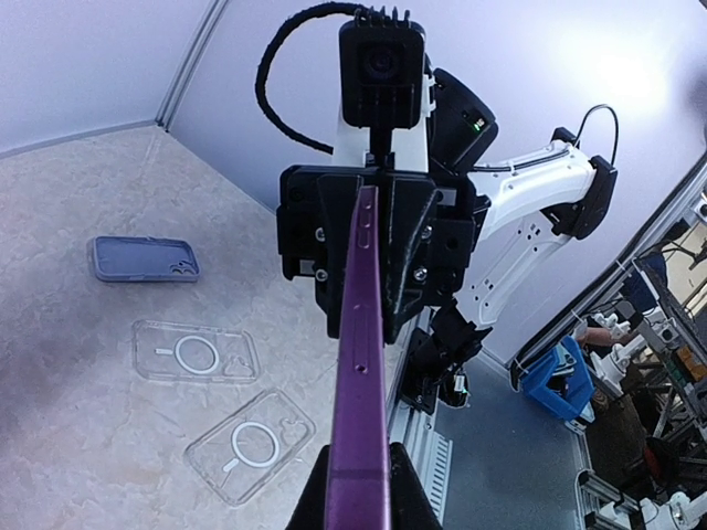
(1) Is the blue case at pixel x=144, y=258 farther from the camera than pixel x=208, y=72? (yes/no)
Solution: no
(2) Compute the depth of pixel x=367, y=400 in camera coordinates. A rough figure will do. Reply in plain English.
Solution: Estimated at 7 centimetres.
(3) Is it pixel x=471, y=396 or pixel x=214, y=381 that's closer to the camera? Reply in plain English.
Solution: That's pixel x=214, y=381.
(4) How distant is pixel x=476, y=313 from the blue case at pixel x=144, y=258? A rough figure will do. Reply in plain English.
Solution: It's about 48 centimetres.
